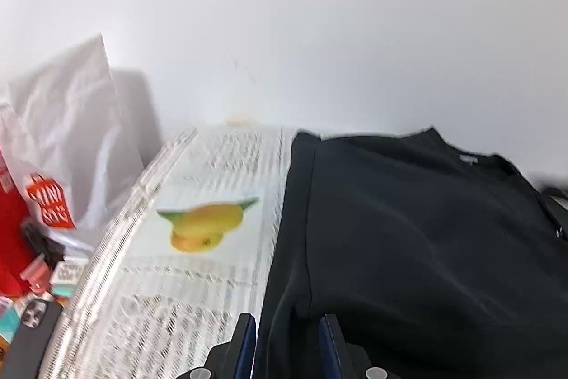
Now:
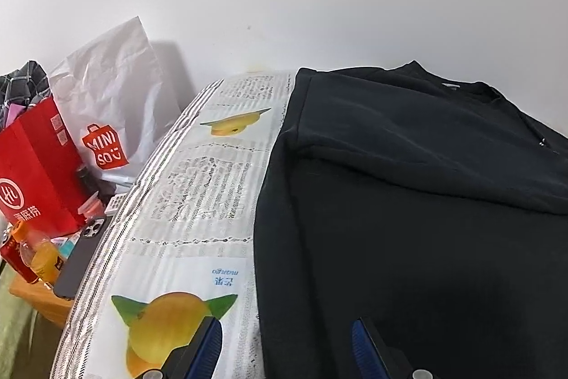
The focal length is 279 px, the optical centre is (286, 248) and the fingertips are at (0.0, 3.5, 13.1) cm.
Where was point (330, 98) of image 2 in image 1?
[343, 190]
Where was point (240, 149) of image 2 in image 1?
[213, 282]
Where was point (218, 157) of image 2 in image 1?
[180, 297]
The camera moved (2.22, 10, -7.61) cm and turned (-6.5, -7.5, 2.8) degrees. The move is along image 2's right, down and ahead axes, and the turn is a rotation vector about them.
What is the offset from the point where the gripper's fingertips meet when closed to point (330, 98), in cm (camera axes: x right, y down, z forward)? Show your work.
Match in image 1: (343, 190)
Lens distortion: too large to triangulate
Depth by eye: about 27.7 cm
Right of the camera: about 5.0 cm
Down from the camera: about -16.9 cm
Offset = (right, down, depth) - fingertips = (5.0, -16.9, 27.7) - (0.0, 3.5, 13.1) = (5.0, -20.4, 14.6) cm
Between the fingers? no
